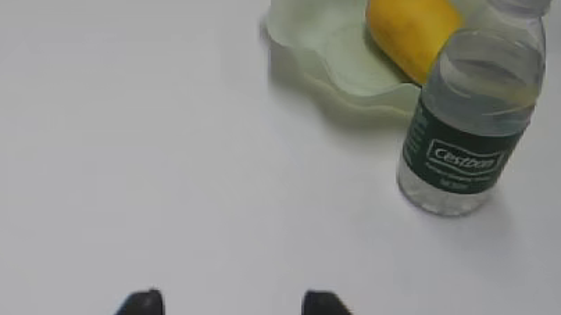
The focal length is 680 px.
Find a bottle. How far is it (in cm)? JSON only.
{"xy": [482, 89], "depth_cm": 37.9}
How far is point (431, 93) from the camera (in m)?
0.406
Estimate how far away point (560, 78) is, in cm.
55.5
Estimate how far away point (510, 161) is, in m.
0.489
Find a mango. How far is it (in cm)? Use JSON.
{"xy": [411, 17], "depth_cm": 52.0}
